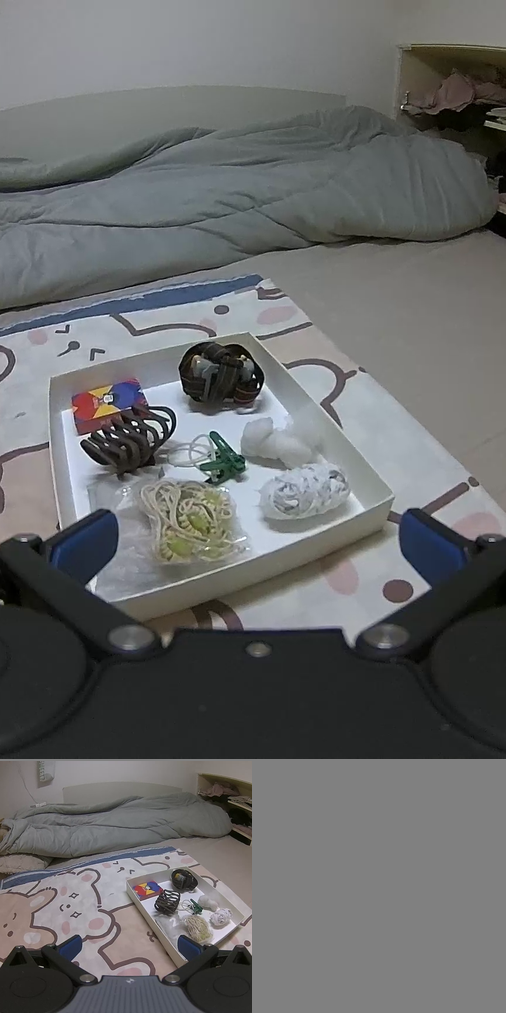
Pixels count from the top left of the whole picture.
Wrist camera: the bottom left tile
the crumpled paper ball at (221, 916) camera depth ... 14 in
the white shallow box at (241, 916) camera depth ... 13 in
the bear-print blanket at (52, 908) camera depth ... 18 in
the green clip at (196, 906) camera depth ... 16 in
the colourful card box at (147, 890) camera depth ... 19 in
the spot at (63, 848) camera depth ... 27 in
